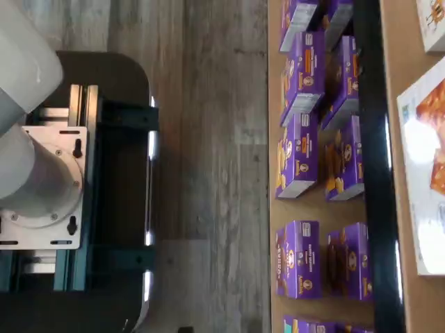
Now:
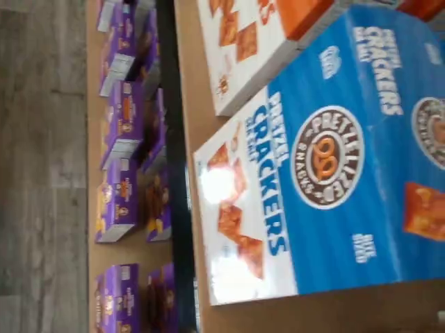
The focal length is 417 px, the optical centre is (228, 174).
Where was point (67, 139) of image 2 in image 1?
[249, 97]
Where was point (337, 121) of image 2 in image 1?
out of view
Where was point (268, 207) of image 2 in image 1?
out of view
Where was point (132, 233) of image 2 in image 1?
[311, 191]
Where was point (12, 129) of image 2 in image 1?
[202, 89]
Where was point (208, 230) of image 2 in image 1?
[415, 187]
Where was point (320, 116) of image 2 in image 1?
out of view
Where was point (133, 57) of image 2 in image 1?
[315, 5]
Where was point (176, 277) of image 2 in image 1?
[369, 239]
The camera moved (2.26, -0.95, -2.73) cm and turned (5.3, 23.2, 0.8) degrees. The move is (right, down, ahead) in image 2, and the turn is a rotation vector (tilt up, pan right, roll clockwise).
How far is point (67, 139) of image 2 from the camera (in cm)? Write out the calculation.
Same point in image 1: (249, 97)
Lens distortion: small
With the camera's turn undone = (249, 97) rotated by (-5.3, -23.2, -0.8) degrees = (73, 134)
Shift in x = 73 - 67 = 6 px, too small to triangulate
Depth ≈ 109.2 cm
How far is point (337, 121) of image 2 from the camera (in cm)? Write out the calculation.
Same point in image 1: out of view, so can't triangulate
Depth ≈ 22.7 cm
